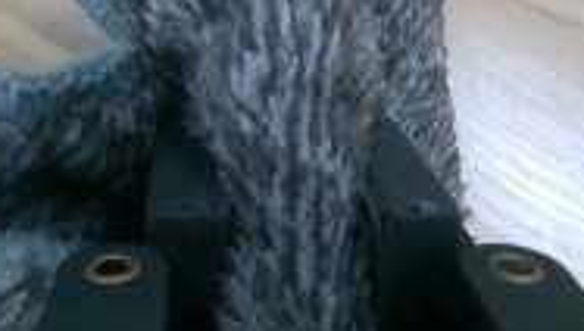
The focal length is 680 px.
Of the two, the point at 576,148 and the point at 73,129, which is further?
the point at 576,148

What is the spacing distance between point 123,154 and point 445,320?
5.4 centimetres

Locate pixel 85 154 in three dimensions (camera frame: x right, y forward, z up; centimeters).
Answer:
(-3.2, 10.3, 0.2)

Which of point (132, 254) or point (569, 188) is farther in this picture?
point (569, 188)

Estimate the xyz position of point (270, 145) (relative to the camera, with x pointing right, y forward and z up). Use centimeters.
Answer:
(-0.3, 8.3, 0.3)

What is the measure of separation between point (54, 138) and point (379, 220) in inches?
2.02

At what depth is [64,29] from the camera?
0.539 ft

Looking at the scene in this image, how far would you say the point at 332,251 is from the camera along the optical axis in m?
0.081

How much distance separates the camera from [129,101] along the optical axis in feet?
0.335

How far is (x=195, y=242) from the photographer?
7.6 cm

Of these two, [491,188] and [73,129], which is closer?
[73,129]

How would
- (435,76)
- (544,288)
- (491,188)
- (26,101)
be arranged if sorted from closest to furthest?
(544,288), (26,101), (435,76), (491,188)

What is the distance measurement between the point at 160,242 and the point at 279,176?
0.053 ft

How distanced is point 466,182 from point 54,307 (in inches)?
4.27

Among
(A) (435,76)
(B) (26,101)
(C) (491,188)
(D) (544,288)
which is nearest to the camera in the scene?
(D) (544,288)

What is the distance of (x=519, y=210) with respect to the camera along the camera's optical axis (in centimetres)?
15.3

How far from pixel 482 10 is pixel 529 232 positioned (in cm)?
5.0

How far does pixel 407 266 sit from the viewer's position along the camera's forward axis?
79 millimetres

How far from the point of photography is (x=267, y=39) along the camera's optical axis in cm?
8.6

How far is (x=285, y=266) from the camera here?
7.9 cm

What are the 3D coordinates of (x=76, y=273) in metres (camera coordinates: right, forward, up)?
(-0.022, 0.069, -0.011)

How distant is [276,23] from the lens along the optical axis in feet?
0.284
